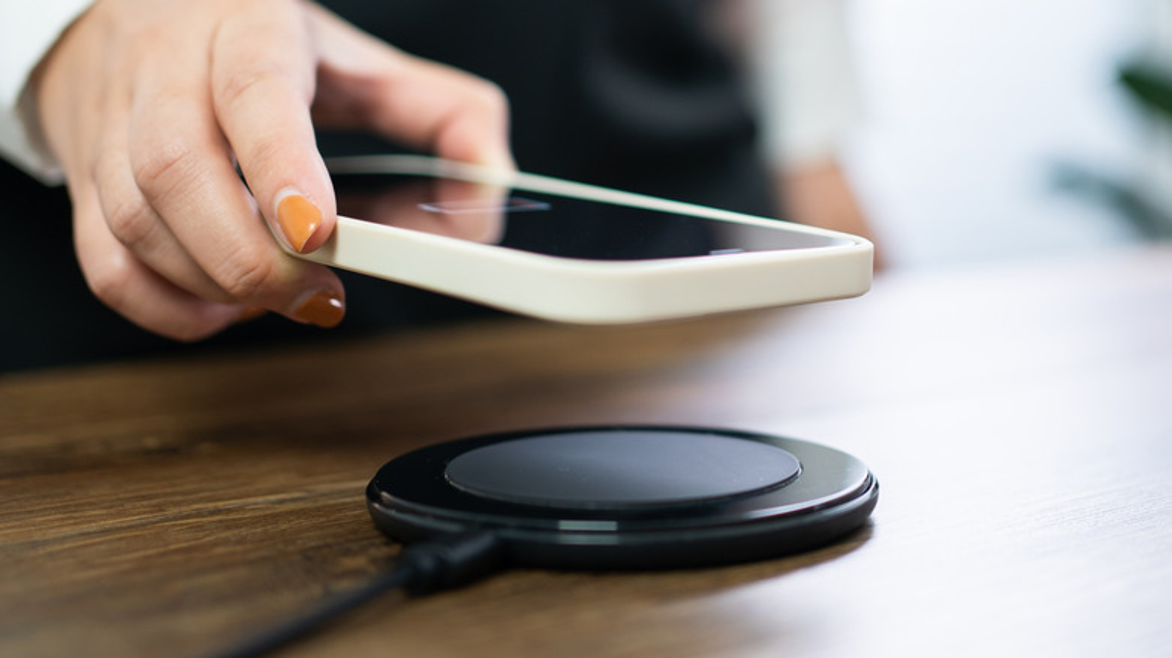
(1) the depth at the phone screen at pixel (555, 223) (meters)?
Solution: Roughly 0.365 m
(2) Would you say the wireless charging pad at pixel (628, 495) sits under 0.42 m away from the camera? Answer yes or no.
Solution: Yes
